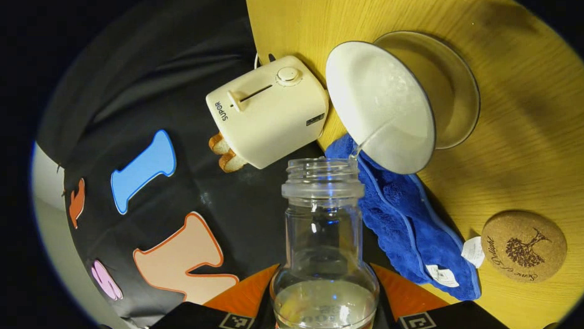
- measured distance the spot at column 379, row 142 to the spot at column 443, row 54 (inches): 3.3
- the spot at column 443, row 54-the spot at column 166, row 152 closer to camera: spot at column 443, row 54
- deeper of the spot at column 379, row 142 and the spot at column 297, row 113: spot at column 297, row 113
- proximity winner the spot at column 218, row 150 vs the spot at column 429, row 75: spot at column 429, row 75
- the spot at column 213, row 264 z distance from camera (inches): 14.5
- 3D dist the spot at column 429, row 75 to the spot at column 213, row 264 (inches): 19.4
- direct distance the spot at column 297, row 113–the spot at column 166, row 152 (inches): 15.3
